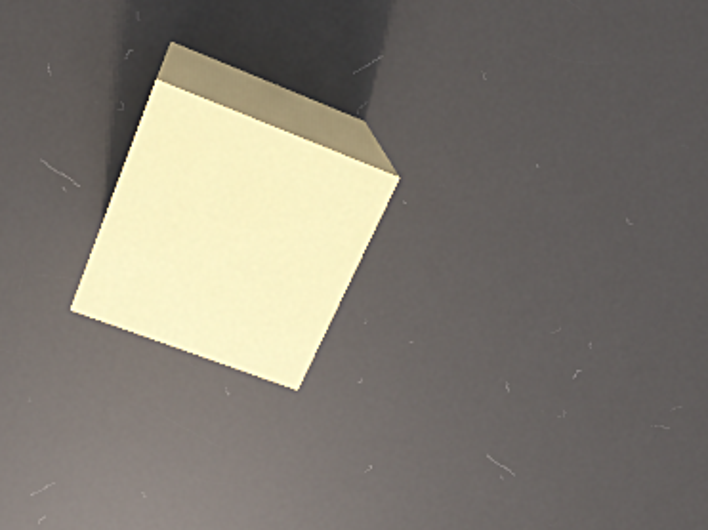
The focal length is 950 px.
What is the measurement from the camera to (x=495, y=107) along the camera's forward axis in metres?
0.28

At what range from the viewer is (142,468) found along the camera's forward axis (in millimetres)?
310

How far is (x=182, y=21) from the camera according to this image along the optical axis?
0.26 meters

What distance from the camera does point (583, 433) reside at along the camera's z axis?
326 millimetres

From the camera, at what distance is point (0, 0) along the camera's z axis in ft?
0.83

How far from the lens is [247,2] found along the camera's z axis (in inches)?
10.28

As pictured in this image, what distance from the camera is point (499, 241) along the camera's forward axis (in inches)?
11.67

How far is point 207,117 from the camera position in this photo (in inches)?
8.30
